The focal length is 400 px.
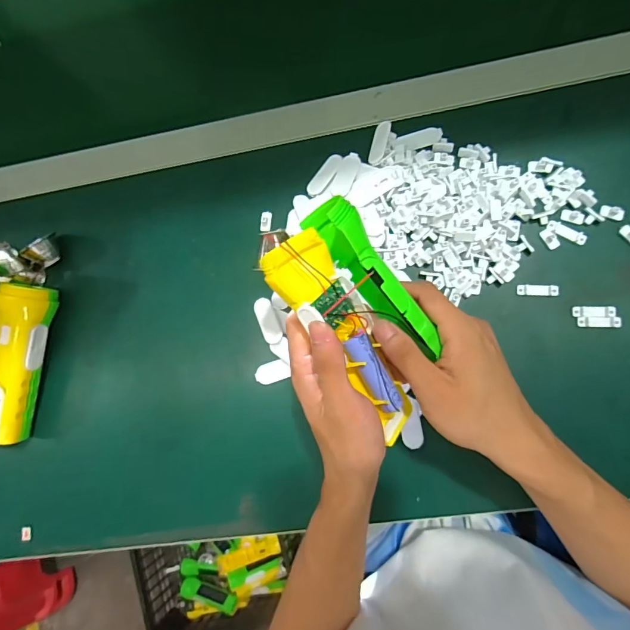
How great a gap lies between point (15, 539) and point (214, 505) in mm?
230

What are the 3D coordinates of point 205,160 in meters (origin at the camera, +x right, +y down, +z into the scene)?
(-0.118, -0.169, 0.451)

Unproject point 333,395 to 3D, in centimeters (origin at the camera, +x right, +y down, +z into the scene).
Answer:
(1.2, 5.1, 25.0)

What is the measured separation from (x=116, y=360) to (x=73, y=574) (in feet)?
3.856

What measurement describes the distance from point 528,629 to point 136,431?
394 millimetres

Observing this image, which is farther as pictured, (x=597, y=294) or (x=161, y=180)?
(x=161, y=180)

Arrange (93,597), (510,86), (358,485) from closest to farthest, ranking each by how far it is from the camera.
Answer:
(358,485)
(510,86)
(93,597)

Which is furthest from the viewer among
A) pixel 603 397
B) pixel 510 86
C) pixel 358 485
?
pixel 510 86

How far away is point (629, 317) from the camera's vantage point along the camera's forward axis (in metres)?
0.353

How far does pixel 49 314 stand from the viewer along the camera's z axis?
1.466 ft

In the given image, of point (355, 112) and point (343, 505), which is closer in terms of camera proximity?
point (343, 505)

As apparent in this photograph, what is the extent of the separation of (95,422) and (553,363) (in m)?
0.478

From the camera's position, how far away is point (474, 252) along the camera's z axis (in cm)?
37.8

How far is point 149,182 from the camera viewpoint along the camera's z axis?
456 millimetres

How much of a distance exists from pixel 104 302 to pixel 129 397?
0.107 meters

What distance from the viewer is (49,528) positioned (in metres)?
0.451

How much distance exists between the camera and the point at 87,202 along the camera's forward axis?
468 millimetres

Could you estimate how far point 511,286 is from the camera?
0.374 meters

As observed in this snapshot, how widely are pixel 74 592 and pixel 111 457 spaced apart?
1.150 metres

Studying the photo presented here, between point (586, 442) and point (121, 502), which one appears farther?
point (121, 502)

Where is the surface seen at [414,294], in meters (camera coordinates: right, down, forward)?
(0.073, -0.015, 0.287)

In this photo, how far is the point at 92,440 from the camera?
0.450 m

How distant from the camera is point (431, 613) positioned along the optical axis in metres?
0.313
